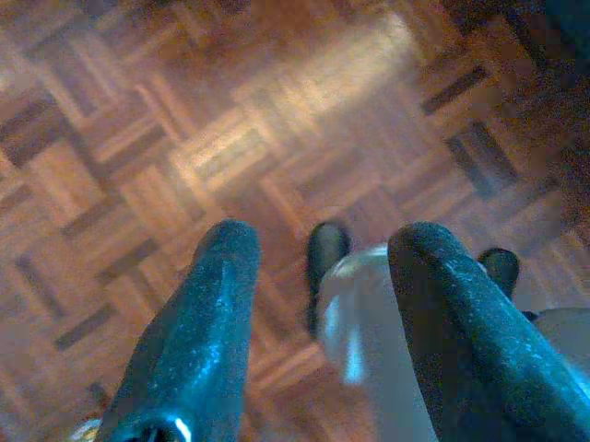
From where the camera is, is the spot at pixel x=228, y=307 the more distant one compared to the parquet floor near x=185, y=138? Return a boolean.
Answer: false
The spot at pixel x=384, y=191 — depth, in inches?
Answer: It's roughly 25.8 in from the lens.
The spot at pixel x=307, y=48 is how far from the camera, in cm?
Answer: I'd say 64.8 cm.
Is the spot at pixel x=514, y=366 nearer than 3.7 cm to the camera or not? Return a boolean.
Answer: false
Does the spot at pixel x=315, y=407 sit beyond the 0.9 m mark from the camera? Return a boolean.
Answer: false
